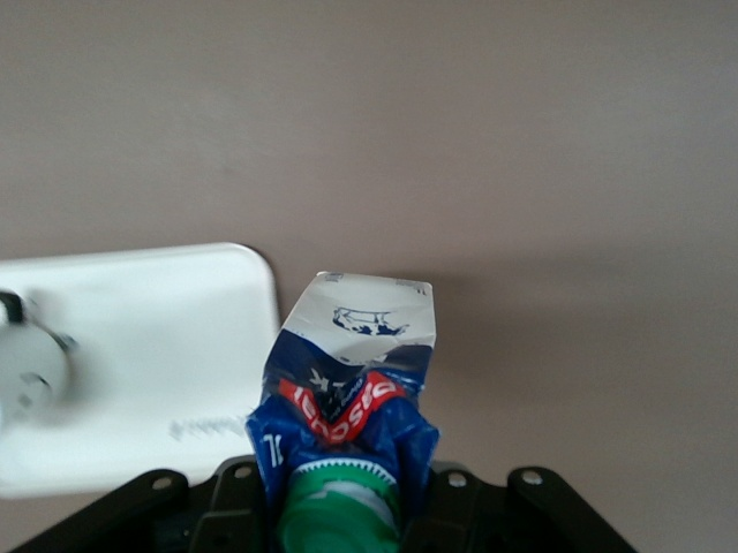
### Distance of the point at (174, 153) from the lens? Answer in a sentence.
The estimated depth of the point at (174, 153) from the camera is 0.375 m.

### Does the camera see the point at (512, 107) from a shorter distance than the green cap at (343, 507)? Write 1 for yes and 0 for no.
0

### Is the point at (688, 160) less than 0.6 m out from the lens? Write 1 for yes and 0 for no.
1

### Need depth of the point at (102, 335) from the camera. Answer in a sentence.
The distance from the camera to the point at (102, 335) is 0.403 m.

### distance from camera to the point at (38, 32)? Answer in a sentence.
Measured from the camera, the point at (38, 32) is 0.358 m away.

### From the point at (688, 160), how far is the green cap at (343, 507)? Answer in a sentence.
The 3D distance between the point at (688, 160) and the green cap at (343, 507) comes to 0.425 m.

